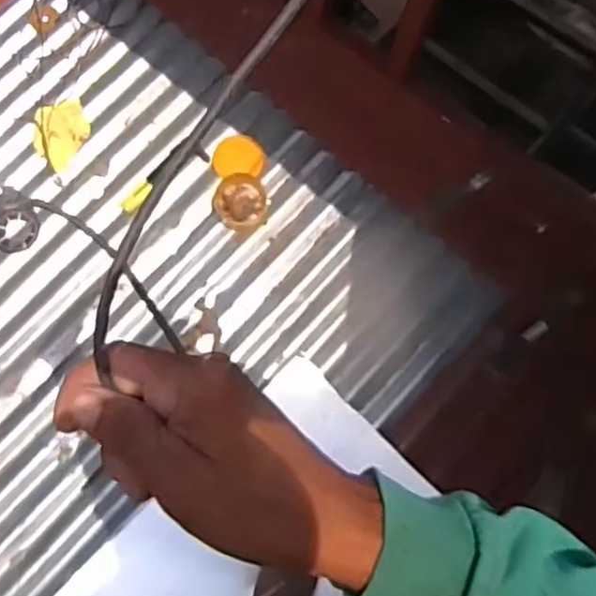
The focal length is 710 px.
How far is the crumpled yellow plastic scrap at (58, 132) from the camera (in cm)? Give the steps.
Opposite edges: (59, 101), (59, 174)
Physical span ≈ 18.5 cm
Span in pixels = 174 − 101 = 73 px
Depth = focal length × physical span / span in pixels = 710 × 18.5 / 73 = 179.9 cm
